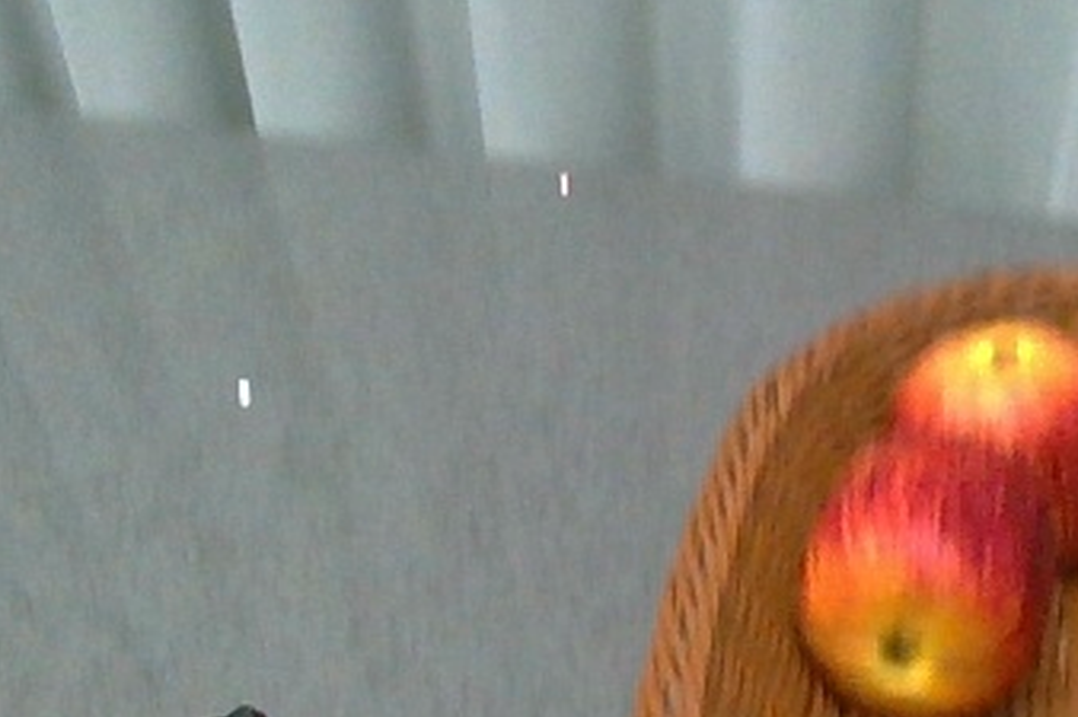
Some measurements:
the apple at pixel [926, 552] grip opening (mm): 60
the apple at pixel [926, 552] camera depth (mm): 302
